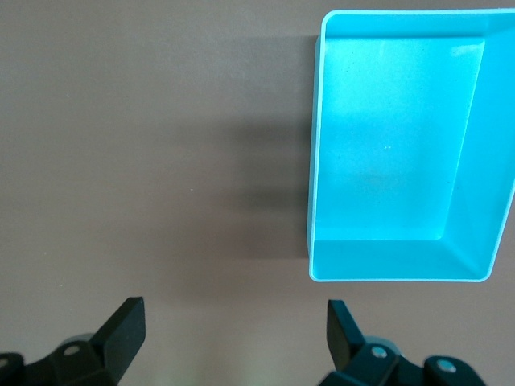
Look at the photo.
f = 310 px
Relative to the jaws and in their own frame, the blue box located at <412, 178> is 0.246 meters right, 0.047 meters up and 0.313 meters forward.
